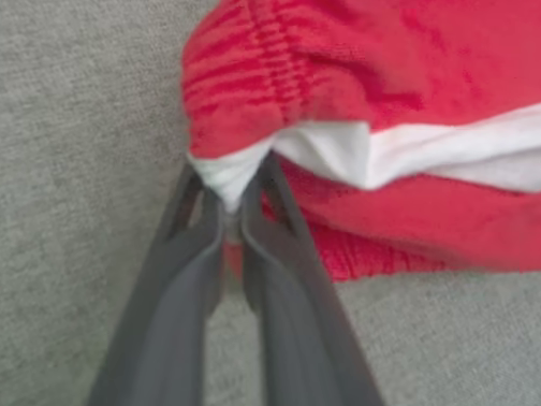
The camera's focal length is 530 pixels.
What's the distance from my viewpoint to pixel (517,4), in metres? Approximately 0.160 m.
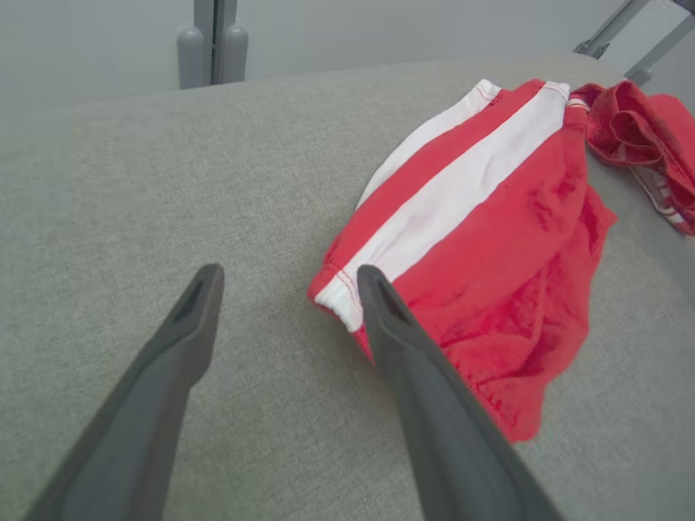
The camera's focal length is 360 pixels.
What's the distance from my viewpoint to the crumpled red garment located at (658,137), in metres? Approximately 0.359 m.
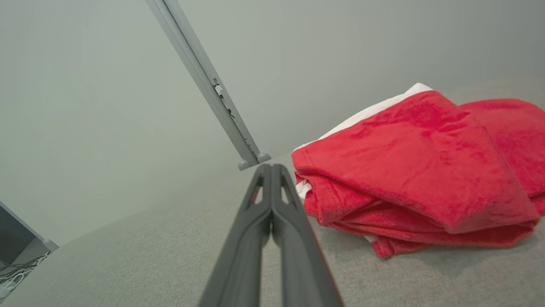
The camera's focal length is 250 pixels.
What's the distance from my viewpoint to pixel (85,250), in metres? Approximately 0.485 m.
